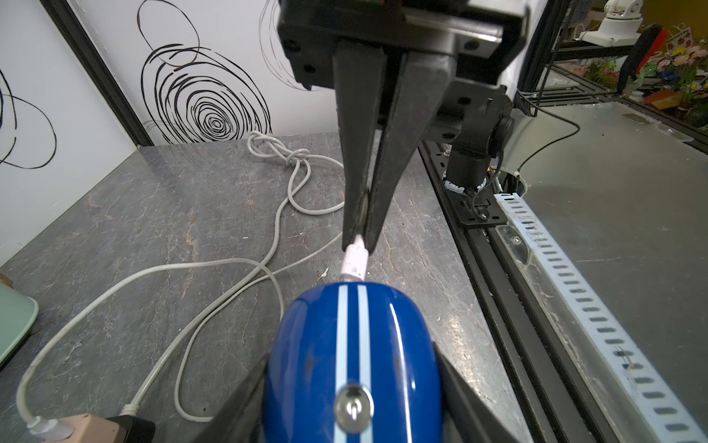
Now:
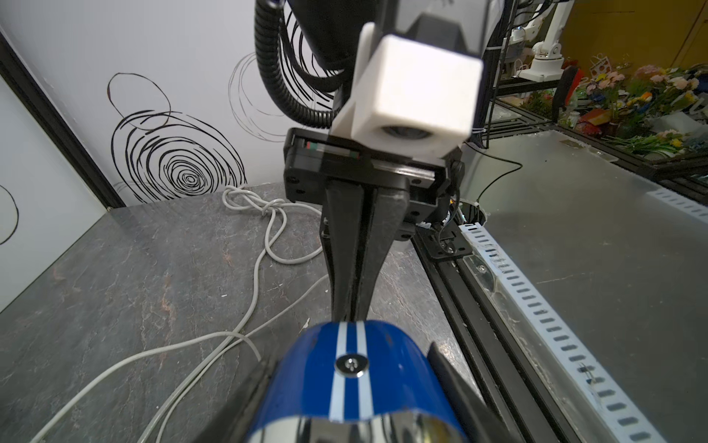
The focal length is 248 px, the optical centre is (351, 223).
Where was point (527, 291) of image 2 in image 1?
[564, 267]
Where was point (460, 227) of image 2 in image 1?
[496, 196]
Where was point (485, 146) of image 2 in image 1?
[532, 114]
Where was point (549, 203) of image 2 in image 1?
[601, 180]
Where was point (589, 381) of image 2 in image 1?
[625, 366]
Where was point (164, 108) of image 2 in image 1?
[193, 43]
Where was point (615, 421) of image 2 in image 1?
[650, 409]
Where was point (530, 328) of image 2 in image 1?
[564, 304]
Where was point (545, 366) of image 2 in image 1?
[577, 344]
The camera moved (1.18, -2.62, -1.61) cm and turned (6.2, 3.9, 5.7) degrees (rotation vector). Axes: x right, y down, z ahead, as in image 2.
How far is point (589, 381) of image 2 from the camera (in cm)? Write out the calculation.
Match in image 1: (625, 366)
Lens distortion: small, but non-square pixels can throw off triangulation
Estimated depth ≈ 25.7 cm
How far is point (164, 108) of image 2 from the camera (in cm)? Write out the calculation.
Match in image 1: (193, 43)
Lens distortion: small, but non-square pixels can throw off triangulation
Estimated depth ≈ 58.8 cm
